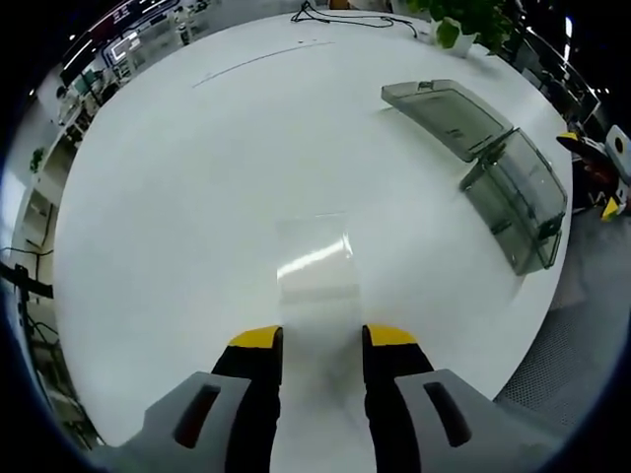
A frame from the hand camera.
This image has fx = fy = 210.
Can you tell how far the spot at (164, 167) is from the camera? 17.2 cm or so.
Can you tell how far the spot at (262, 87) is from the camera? 21.7 cm or so.
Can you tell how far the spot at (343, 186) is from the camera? 15.8 cm or so.
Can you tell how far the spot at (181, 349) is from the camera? 11.3 cm or so.
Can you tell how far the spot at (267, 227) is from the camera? 14.7 cm or so.
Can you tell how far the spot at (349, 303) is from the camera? 12.8 cm or so.
